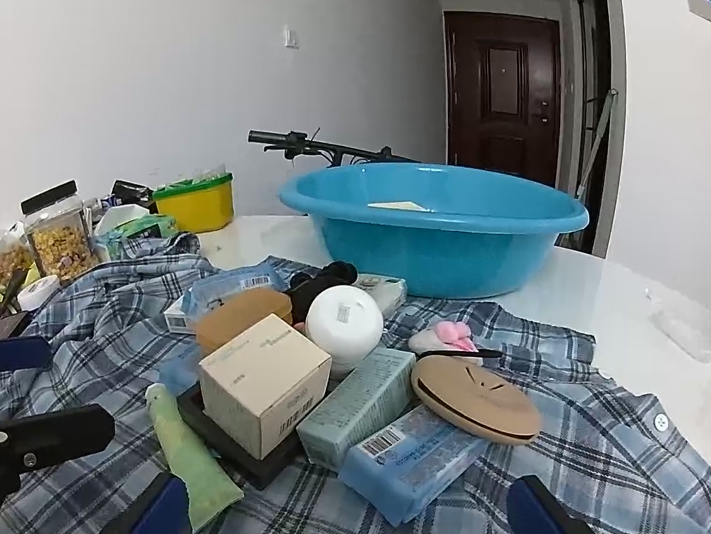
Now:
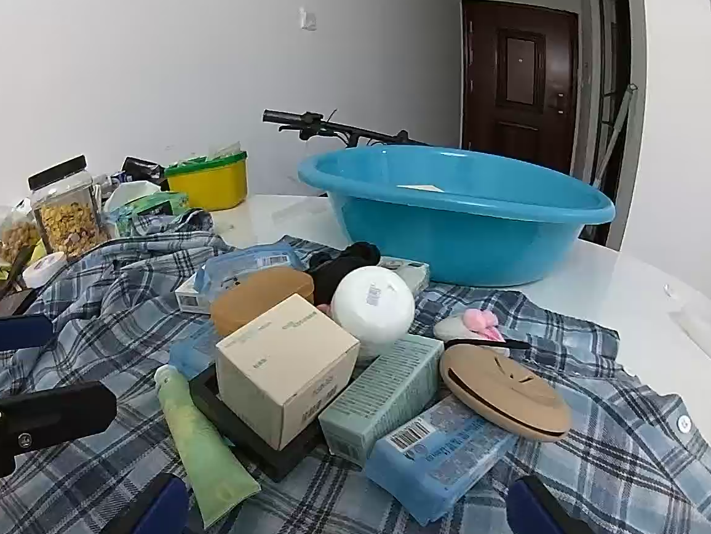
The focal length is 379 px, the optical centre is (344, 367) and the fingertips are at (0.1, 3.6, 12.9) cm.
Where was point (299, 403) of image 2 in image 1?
[275, 415]
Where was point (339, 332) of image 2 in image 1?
[312, 348]
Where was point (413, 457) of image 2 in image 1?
[383, 463]
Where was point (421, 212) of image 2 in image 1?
[395, 230]
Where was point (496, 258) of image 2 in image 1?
[471, 271]
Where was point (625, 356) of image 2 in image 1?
[602, 359]
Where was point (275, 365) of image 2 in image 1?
[253, 380]
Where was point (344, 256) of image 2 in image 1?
[321, 275]
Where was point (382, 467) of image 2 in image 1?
[356, 473]
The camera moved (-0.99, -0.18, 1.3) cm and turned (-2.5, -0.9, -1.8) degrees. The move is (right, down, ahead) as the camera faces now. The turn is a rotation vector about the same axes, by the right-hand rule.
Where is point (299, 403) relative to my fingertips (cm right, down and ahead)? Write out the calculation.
In image 1: (275, 415)
Lens distortion: small
Corrected for the turn = (275, 415) rotated by (2.5, 0.9, 1.8) degrees = (280, 396)
Shift in x = 280 − 299 = -19 px
Pixels from centre = 280 − 344 = -64 px
Depth = (focal length × move right − pixels from centre × move ahead) / shift = (379 × (-0.99) − (-64) × 1.3) / (-19) = (-375.21 − (-83.2)) / (-19) = -292.01 / (-19) = 15.4 cm
Right of the camera = (x − centre x) × depth / focal length = (299 − 344) × 15.4 / 379 = -1.8 cm
Down from the camera = (y − centre y) × depth / focal length = (403 − 367) × 15.4 / 379 = 1.5 cm
Offset = (right, down, depth) − fingertips = (-1.8, 1.5, 15.4) − (0.1, 3.6, 12.9) = (-1.9, -2.1, 2.5) cm
Is that point where the fingertips would close? no
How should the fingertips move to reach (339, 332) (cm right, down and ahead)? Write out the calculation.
In image 1: (312, 348)
Lens distortion: small
Corrected for the turn = (312, 348) rotated by (2.5, 0.9, 1.8) degrees = (319, 331)
Shift in x = 319 − 339 = -20 px
Pixels from centre = 319 − 344 = -25 px
Depth = (focal length × move right − pixels from centre × move ahead) / shift = (379 × (-0.99) − (-25) × 1.3) / (-20) = (-375.21 − (-32.5)) / (-20) = -342.71 / (-20) = 17.1 cm
Right of the camera = (x − centre x) × depth / focal length = (339 − 344) × 17.1 / 379 = -0.2 cm
Down from the camera = (y − centre y) × depth / focal length = (332 − 367) × 17.1 / 379 = -1.6 cm
Offset = (right, down, depth) − fingertips = (-0.2, -1.6, 17.1) − (0.1, 3.6, 12.9) = (-0.3, -5.2, 4.2) cm
Is that point where the fingertips would close? no
